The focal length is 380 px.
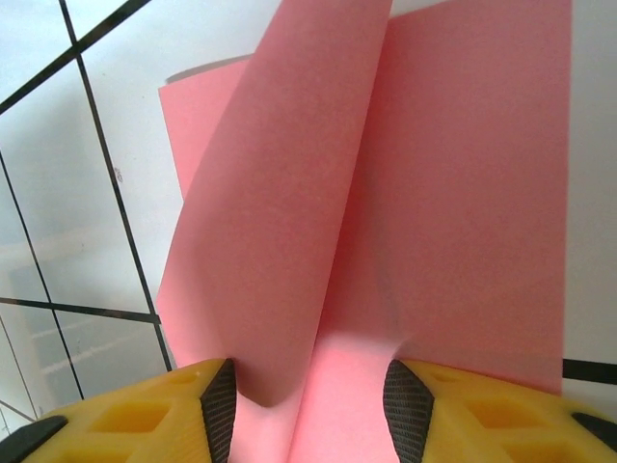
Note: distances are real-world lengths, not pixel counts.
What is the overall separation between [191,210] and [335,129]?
0.132ft

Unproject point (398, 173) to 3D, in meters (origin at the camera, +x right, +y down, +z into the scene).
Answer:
(0.018, -0.013, 0.078)

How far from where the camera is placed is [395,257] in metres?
0.083

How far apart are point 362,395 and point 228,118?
0.076m

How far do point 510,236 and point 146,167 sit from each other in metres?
0.109

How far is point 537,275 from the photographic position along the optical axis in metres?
0.068

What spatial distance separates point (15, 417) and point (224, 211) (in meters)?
0.360

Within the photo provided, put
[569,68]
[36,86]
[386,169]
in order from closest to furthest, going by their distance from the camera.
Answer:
[569,68] < [386,169] < [36,86]

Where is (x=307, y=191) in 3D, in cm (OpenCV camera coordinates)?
(0.0, -0.9, 7.9)

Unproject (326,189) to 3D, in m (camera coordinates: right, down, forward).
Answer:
(0.004, -0.009, 0.078)

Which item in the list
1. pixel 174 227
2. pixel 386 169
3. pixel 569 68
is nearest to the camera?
pixel 569 68

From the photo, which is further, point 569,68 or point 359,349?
point 359,349

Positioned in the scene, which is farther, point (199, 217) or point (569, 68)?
point (199, 217)

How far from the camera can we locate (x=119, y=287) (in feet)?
0.515

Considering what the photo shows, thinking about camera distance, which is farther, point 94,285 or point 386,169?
point 94,285

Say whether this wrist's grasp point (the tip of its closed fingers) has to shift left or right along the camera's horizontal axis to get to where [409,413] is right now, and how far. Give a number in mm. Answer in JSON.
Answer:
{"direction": "right", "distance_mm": 21}

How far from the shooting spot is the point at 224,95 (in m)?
0.098

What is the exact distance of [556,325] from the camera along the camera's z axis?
0.068 meters

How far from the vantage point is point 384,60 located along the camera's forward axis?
73 millimetres

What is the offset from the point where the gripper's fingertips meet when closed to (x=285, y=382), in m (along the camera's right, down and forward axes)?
(-0.008, 0.003, 0.005)

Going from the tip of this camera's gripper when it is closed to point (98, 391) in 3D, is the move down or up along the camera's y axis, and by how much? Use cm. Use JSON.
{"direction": "down", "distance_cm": 4.8}

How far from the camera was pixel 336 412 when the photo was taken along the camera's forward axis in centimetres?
10.5

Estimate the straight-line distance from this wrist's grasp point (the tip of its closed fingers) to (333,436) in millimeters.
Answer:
28

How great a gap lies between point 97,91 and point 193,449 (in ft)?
0.390

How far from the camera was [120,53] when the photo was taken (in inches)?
4.60

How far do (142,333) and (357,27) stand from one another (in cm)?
14.0

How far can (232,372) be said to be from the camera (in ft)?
0.317
